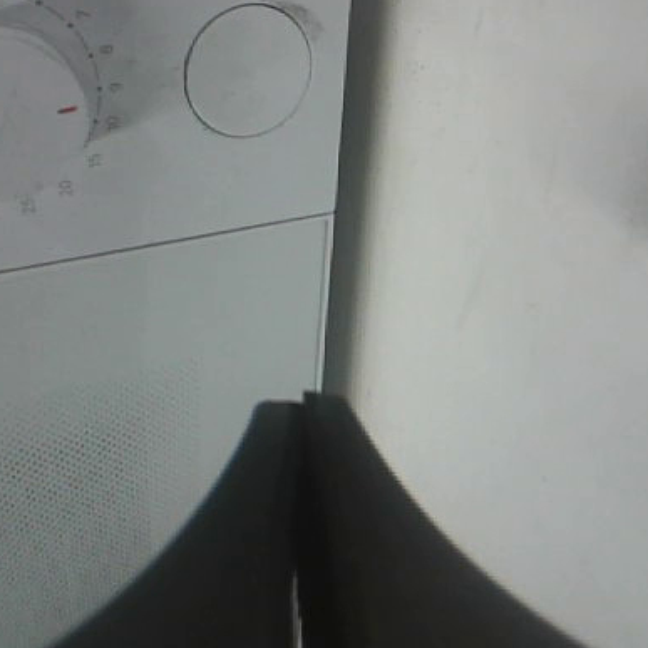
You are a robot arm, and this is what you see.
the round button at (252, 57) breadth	0.035 m
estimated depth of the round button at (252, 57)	0.220 m
